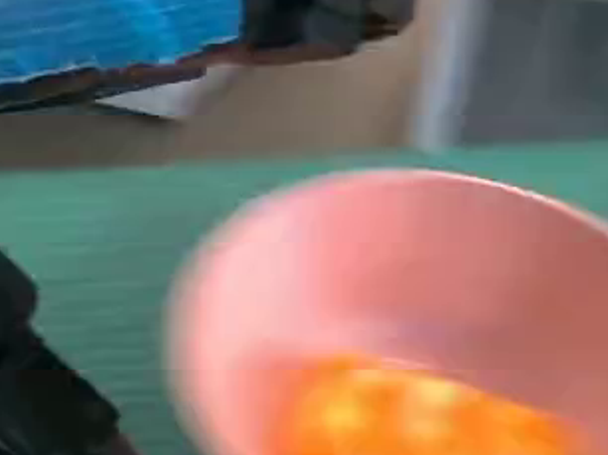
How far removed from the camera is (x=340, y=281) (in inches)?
14.27

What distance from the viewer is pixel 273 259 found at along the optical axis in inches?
12.78

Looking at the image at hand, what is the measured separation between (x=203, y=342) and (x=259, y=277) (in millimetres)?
52

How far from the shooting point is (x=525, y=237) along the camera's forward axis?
0.361 metres

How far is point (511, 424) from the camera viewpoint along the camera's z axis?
29.8cm

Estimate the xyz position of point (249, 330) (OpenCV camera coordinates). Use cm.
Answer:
(-2.2, 4.1, 31.2)

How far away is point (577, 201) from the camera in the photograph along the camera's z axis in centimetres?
51.9

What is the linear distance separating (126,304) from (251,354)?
12.5 cm

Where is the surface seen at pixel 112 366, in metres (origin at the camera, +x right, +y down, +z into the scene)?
(-0.095, 0.068, 0.381)

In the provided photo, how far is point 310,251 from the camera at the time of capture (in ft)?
1.128

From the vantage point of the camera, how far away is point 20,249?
1.439 feet

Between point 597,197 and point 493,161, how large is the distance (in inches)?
2.72

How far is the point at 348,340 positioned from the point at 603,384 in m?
0.110

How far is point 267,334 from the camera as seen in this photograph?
1.073 feet

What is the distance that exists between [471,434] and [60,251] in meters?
0.257

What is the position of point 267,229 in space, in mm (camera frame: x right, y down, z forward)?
(-15, 1, 316)

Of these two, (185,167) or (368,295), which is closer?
(368,295)

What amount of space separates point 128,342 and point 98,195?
125 millimetres

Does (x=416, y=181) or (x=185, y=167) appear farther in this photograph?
(x=185, y=167)

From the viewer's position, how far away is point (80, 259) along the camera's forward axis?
0.438 meters
